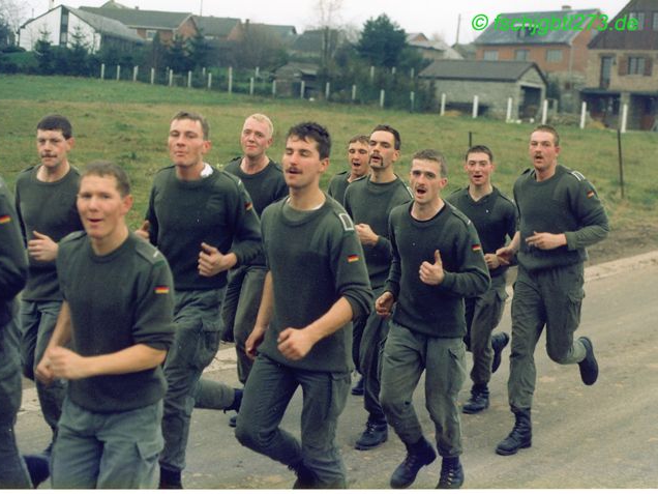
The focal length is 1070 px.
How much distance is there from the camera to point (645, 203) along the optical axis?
2211 centimetres

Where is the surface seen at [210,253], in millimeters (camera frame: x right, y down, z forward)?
(-707, 37, 6387)

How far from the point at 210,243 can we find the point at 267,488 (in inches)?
60.9

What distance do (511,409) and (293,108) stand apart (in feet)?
59.0

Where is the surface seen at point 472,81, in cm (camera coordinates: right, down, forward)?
(422, -488, 3163)

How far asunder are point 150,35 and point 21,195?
4102mm

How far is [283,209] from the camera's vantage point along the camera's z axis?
595 centimetres

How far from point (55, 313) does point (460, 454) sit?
271 centimetres

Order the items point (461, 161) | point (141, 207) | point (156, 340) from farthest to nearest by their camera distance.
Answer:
point (461, 161) → point (141, 207) → point (156, 340)

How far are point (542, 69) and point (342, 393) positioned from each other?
29.5 meters

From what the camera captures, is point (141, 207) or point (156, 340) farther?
point (141, 207)

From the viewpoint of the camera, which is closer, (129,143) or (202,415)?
(202,415)

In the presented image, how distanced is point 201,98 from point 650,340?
8.31m

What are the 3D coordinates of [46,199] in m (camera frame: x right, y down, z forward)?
(-1.81, -0.30, 6.82)

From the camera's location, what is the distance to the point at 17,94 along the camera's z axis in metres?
9.71

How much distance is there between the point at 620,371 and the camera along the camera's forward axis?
980 cm

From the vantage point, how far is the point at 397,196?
7.96 m

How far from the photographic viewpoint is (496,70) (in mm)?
32185

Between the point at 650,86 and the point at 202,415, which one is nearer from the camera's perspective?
the point at 202,415

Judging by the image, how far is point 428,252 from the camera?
6766mm

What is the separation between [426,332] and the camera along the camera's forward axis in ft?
22.2

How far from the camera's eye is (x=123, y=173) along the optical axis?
4.97 meters

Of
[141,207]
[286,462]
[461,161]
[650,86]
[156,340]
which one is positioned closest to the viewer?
[156,340]
